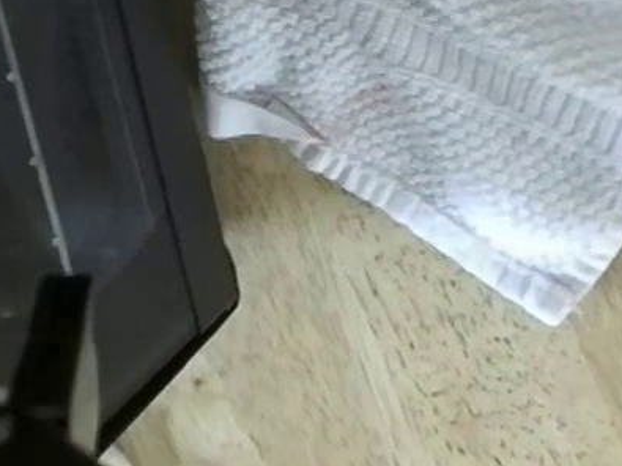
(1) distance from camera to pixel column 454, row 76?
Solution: 33.9 centimeters.
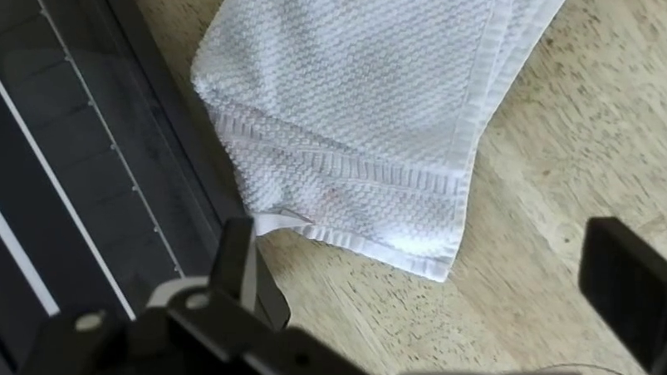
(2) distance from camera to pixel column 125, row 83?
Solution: 31.2 centimeters.
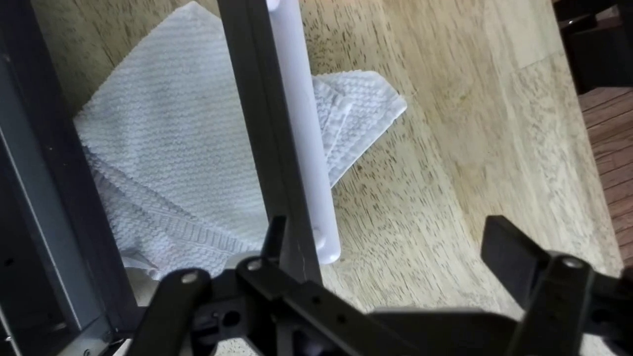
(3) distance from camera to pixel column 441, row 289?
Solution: 30.4 centimeters.
